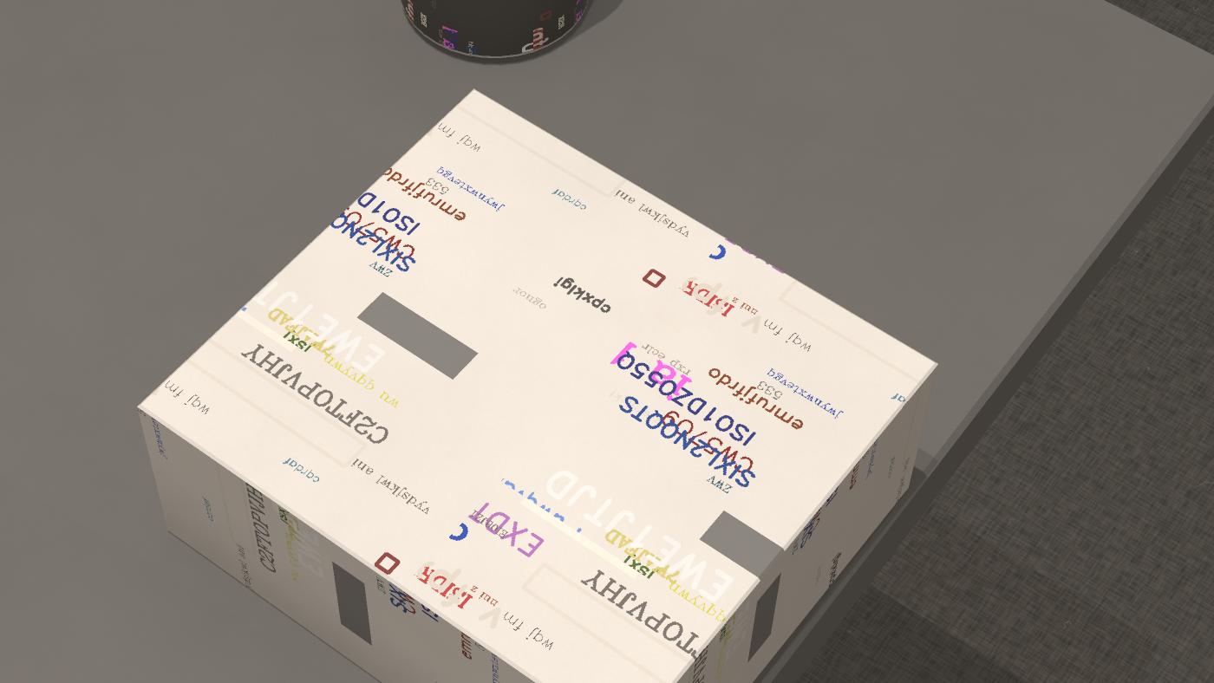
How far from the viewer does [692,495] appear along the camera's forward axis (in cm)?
62.3

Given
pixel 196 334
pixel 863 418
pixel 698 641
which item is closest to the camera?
pixel 698 641

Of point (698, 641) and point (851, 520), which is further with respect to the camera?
point (851, 520)

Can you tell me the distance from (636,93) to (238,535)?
0.744 ft

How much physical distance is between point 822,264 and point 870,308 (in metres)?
0.022

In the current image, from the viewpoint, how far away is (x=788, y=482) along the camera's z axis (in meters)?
0.626

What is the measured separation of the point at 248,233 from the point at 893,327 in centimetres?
20.9

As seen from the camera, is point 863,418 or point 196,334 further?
point 196,334

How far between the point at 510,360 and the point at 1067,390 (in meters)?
1.088

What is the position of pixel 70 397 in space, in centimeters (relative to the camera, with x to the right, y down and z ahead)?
(-16.4, 1.7, 71.7)

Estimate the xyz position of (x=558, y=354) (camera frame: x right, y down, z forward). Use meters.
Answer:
(-0.013, 0.004, 0.649)

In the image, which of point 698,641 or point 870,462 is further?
point 870,462

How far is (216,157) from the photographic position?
77.3 centimetres

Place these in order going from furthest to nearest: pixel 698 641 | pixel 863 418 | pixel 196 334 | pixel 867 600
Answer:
pixel 867 600 → pixel 196 334 → pixel 863 418 → pixel 698 641

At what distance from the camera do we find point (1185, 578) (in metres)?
1.587

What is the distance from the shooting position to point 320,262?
666 millimetres

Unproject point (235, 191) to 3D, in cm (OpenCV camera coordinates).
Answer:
(-12.1, -4.9, 76.5)

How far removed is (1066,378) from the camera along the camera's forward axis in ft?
5.517

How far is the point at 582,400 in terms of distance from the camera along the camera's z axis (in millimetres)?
640

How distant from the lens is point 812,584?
2.175 ft

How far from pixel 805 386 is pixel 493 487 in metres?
0.091

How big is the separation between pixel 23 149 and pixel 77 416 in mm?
110

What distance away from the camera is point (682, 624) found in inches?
23.65
